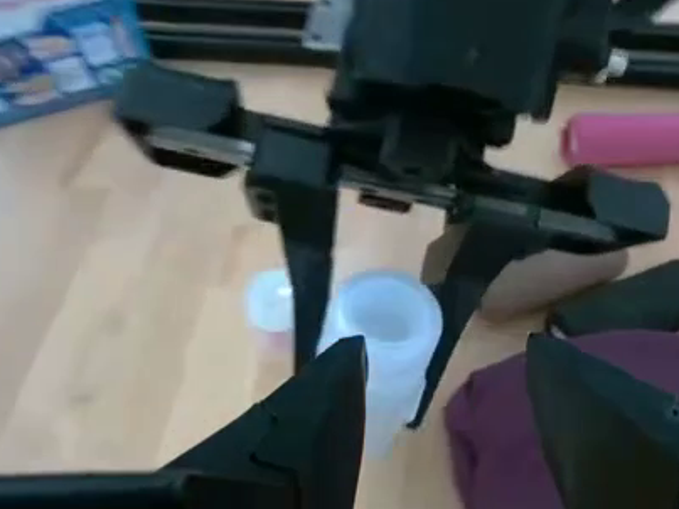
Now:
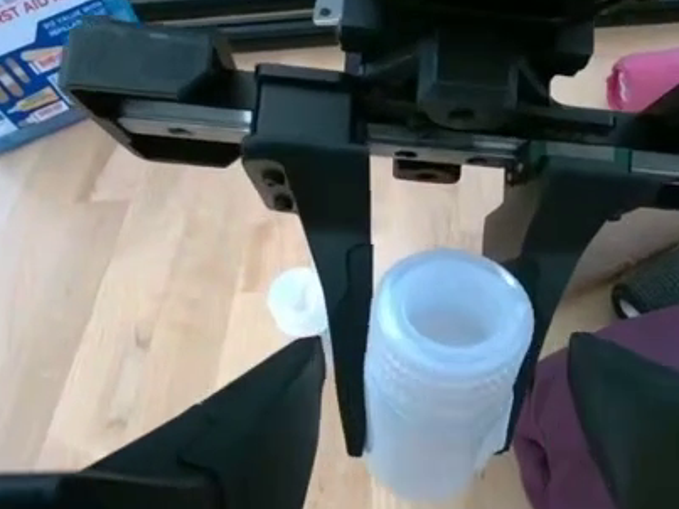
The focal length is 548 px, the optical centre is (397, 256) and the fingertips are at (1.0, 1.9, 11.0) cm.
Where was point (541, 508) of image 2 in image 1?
[467, 489]
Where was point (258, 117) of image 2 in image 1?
[260, 153]
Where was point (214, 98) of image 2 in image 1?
[225, 129]
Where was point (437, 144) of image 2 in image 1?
[393, 186]
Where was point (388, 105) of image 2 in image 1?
[358, 153]
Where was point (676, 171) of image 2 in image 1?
[571, 228]
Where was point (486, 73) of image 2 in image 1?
[432, 144]
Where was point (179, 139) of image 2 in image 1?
[190, 155]
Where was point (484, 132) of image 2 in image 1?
[430, 182]
